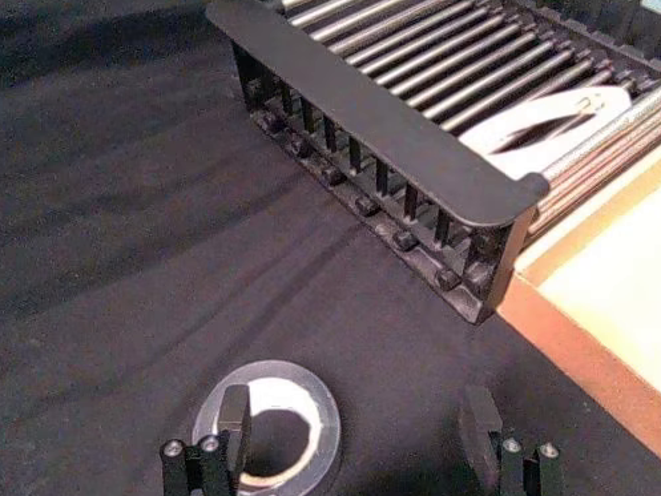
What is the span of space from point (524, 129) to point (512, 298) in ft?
0.406

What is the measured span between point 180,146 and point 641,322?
29.5cm

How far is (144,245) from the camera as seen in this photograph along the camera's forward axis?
30.7 centimetres

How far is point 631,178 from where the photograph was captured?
25.6 cm

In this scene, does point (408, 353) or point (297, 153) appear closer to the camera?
point (408, 353)

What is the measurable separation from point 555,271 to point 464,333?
6.1 cm

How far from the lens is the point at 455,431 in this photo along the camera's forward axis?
22.9 cm

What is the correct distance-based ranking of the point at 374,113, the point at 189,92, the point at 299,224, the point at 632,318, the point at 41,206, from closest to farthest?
the point at 374,113
the point at 632,318
the point at 299,224
the point at 41,206
the point at 189,92

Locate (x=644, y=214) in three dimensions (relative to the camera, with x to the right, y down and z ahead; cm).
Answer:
(17.7, -1.9, 29.0)

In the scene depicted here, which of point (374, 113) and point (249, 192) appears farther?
point (249, 192)

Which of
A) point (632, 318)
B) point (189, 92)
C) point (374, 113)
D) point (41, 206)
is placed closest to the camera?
point (374, 113)

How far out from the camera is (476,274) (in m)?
0.238

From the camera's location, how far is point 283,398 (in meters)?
0.229

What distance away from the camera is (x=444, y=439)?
0.746ft

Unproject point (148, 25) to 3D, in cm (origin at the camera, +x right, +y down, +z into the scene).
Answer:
(-16.0, -19.6, 45.9)

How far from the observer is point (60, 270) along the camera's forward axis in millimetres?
301

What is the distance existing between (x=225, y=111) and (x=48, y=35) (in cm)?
21.2

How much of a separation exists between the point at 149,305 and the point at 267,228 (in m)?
0.078

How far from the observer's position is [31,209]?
1.089ft

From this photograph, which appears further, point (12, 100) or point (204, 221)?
point (12, 100)

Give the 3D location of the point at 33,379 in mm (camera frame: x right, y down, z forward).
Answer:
(-147, 65, 260)

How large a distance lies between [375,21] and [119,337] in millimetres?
288

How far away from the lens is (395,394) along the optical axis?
0.242 metres
